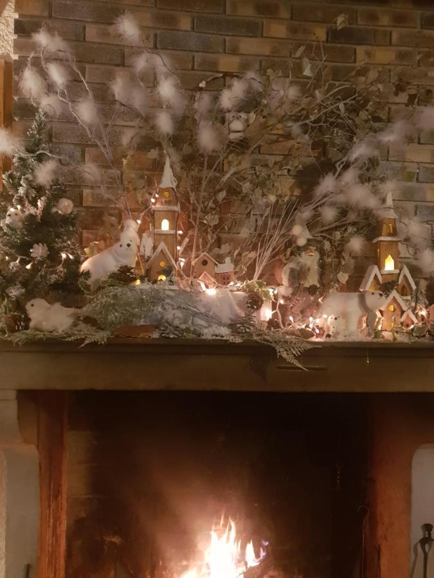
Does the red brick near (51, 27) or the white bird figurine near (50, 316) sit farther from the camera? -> The red brick, it's more distant.
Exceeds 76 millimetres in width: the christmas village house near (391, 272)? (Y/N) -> Y
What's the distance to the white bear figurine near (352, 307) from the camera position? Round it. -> Its depth is about 209 centimetres.
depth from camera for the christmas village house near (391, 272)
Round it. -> It's 225 centimetres away.
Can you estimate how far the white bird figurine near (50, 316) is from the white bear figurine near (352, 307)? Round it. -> Estimated: 88 centimetres.
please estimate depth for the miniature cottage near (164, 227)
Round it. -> The camera is 216 centimetres from the miniature cottage near (164, 227).
